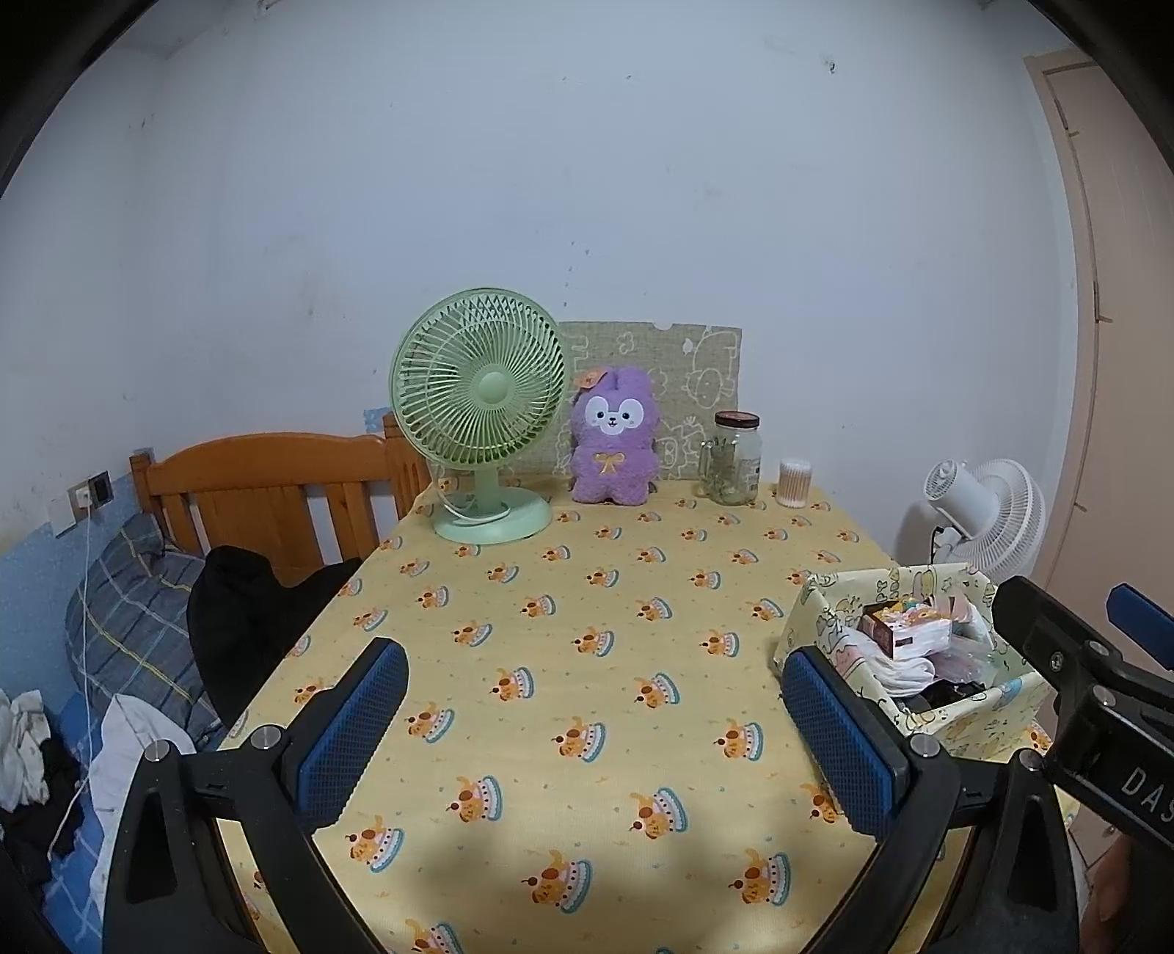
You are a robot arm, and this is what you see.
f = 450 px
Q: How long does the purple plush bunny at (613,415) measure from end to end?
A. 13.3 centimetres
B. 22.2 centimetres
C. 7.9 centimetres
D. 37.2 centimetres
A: B.
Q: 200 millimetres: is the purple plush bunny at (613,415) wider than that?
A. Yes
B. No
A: B.
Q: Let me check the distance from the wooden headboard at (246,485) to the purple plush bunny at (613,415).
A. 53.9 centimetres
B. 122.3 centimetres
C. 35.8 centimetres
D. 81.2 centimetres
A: D.
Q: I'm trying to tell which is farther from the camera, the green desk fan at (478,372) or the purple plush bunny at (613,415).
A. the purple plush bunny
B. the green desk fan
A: A.
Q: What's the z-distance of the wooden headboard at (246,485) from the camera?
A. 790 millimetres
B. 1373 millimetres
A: A.
